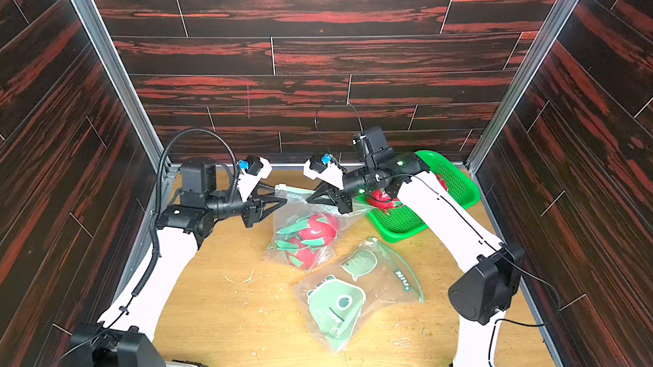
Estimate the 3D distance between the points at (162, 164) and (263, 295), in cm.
47.6
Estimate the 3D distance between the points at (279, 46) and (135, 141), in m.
0.592
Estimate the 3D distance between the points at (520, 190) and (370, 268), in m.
0.541
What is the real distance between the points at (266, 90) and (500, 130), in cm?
79.8
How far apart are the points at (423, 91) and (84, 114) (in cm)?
95.4
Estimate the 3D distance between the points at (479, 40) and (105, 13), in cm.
99.8
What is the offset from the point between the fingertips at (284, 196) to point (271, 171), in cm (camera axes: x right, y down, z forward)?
-2.2, -5.1, -8.5
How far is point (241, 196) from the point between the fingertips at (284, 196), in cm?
10.8
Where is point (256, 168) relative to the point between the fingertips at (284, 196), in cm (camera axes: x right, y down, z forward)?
-4.9, -5.5, -10.7
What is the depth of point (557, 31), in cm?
84.7
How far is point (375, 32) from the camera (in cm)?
83.8
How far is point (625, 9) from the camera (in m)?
0.668
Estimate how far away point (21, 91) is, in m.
0.638
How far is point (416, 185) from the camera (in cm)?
56.7
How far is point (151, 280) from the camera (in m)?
0.468
